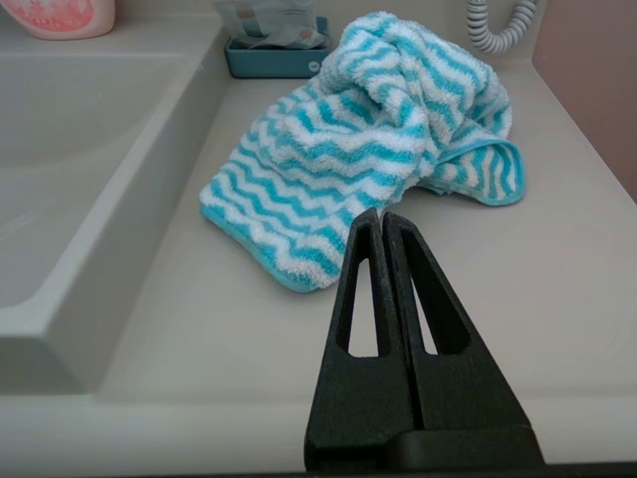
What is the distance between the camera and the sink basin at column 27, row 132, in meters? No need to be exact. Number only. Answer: 0.46
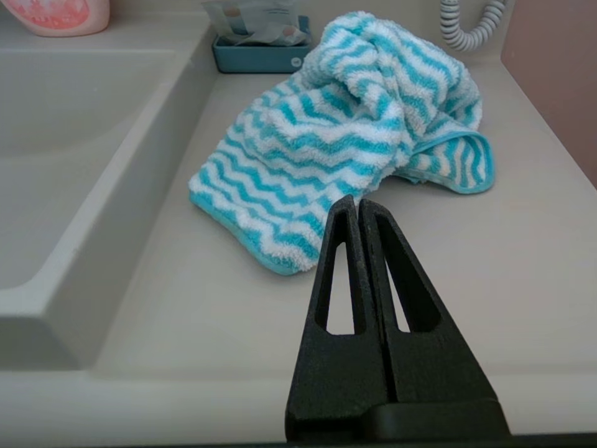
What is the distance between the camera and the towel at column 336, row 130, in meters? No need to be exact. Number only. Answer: 0.27
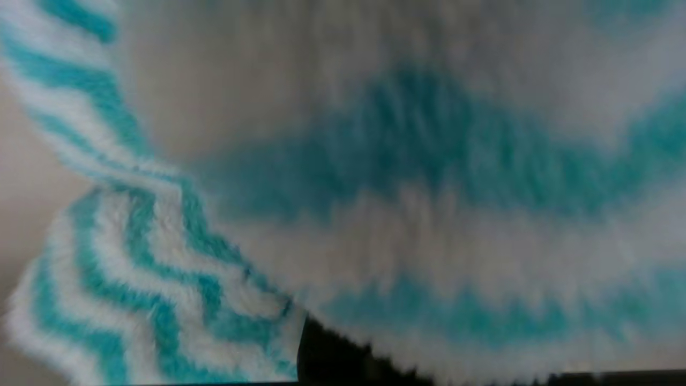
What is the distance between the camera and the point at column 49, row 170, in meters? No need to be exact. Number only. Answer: 0.13
